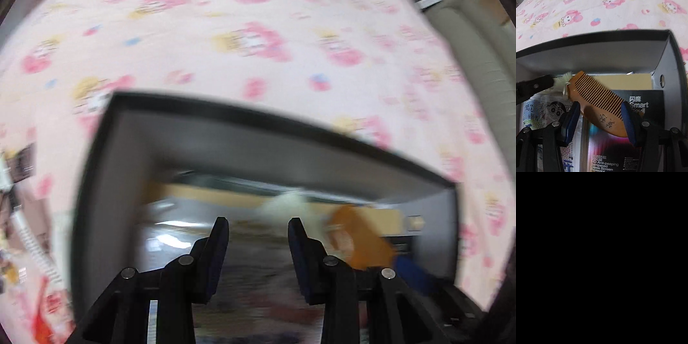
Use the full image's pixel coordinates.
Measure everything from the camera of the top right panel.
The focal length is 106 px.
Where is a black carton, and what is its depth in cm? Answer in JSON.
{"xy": [646, 106], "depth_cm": 12.5}
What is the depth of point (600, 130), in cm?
12.9
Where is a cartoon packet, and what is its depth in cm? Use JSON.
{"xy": [547, 110], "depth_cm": 16.3}
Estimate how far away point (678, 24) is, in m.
0.18
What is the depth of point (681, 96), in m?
0.07
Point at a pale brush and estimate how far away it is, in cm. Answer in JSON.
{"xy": [563, 80], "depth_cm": 17.4}
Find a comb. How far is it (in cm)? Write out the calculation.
Pixel: (600, 104)
Edge pixels: (589, 121), (611, 90)
Apparent size = √((611 - 589)² + (121 - 90)²) = 38 px
Real size ≈ 5.1 cm
Depth = focal length × real size / apparent size = 106 × 5.1 / 38 = 14.2 cm
